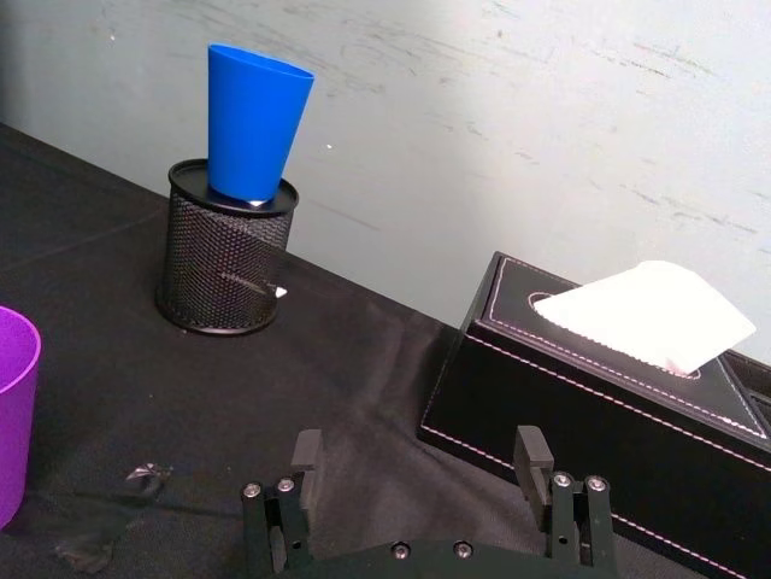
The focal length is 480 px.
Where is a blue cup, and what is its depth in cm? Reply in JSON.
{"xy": [258, 93], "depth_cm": 26.4}
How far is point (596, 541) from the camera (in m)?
0.120
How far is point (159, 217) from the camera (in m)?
0.447
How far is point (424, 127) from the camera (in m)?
0.637
